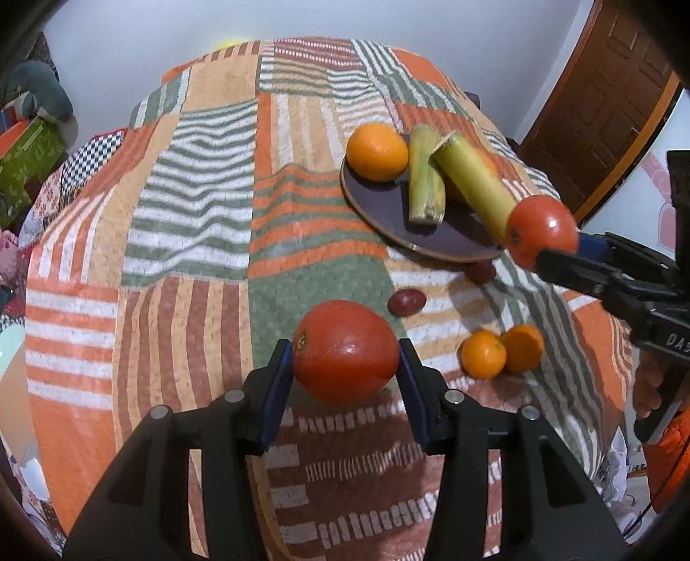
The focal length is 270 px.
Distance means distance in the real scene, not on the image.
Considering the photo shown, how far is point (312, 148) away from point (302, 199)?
90mm

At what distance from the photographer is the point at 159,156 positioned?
0.22 m

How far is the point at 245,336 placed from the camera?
0.16 metres

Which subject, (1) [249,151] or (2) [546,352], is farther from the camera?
(1) [249,151]

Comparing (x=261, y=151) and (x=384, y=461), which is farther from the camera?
(x=261, y=151)

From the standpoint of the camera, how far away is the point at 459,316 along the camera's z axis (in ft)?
0.63

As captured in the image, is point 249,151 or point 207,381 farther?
point 249,151

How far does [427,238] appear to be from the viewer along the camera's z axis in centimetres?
22.6

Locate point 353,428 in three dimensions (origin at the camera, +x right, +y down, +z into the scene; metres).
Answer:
(0.004, 0.089, 0.140)

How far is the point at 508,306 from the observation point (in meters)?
0.20

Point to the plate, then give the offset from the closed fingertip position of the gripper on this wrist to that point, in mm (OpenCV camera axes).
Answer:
(388, 212), offset (39, -96, 104)

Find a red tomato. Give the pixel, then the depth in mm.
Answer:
(345, 351), 95 mm

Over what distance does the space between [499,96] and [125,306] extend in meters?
2.12

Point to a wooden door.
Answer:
(604,99)

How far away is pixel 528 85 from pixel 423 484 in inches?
88.92

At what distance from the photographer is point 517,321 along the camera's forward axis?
192 millimetres

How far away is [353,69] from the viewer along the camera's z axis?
1.242 feet

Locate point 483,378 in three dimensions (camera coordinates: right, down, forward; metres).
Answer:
(0.095, 0.069, 0.157)

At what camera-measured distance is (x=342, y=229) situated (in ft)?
0.68

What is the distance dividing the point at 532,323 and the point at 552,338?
0.03m
